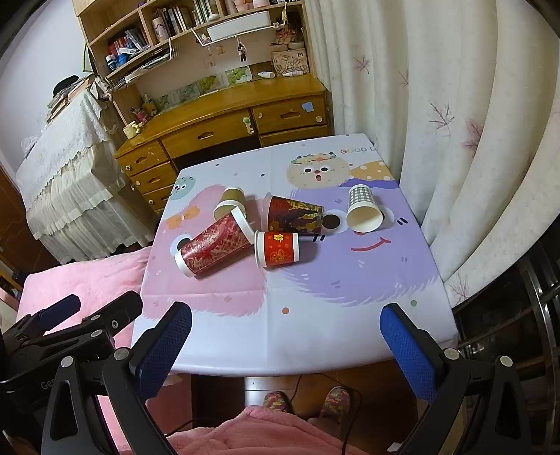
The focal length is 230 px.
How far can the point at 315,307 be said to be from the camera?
0.404 metres

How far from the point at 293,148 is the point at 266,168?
134 mm

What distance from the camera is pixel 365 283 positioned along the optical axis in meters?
0.419

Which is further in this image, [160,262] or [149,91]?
[149,91]

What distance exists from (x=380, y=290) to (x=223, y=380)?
36.66 inches

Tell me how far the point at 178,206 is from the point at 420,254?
65.0cm

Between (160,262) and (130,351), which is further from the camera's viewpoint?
(160,262)

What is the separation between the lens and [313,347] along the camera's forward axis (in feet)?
1.175

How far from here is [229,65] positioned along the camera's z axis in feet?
4.293

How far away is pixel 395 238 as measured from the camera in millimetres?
472

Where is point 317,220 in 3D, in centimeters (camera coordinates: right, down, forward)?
(8.2, -1.5, 49.8)

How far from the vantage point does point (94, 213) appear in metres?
1.261

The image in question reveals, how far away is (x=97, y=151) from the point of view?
1084 mm

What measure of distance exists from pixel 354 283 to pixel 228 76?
1629mm

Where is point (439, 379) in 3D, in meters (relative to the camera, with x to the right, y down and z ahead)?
(0.058, 0.054, 0.054)

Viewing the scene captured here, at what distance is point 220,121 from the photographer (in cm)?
109.7

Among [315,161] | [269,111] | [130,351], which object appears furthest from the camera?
[269,111]

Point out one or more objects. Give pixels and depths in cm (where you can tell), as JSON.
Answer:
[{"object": "brown cup", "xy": [230, 203]}, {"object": "dark printed cup", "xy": [295, 214], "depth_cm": 49.2}, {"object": "checked white cup", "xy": [364, 209], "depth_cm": 49.8}, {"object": "small red cup", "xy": [278, 249], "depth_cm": 44.8}, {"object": "tall red patterned cup", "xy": [215, 249], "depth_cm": 46.6}]
